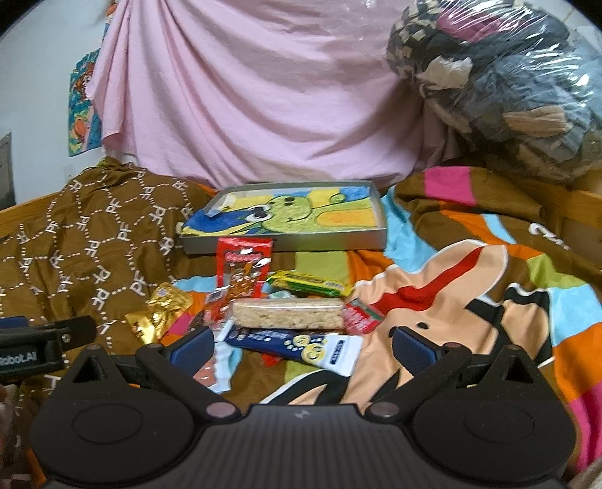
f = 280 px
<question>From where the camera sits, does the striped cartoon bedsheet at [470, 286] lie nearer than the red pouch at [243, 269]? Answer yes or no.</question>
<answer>yes</answer>
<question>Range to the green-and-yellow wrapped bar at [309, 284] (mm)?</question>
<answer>351 mm</answer>
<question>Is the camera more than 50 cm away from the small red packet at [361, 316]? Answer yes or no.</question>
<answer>no</answer>
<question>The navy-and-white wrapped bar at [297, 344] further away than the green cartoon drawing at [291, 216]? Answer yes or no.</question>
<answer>no</answer>
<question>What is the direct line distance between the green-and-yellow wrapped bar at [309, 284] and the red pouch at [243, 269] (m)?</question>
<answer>0.103 m</answer>
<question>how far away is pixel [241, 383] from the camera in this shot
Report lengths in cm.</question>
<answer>25.7 cm</answer>
